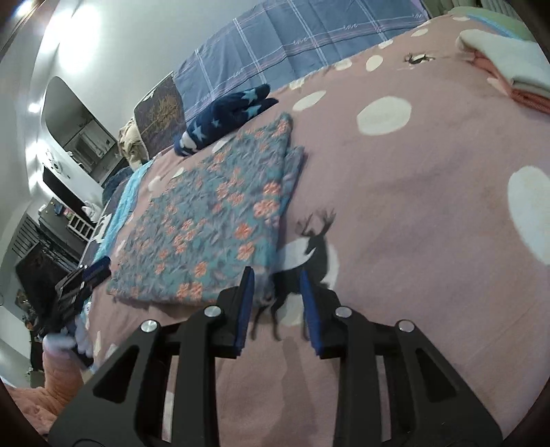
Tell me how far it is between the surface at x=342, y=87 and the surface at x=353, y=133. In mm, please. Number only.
156
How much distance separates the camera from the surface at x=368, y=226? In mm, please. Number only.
146
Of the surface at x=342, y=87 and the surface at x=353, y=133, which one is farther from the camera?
surface at x=342, y=87
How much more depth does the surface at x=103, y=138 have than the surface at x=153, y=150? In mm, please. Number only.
1635
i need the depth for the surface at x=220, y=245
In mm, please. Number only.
204
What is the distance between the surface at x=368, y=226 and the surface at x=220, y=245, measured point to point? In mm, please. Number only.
138
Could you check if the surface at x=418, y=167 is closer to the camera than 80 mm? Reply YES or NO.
NO
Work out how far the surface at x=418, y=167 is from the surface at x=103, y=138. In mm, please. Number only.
4719
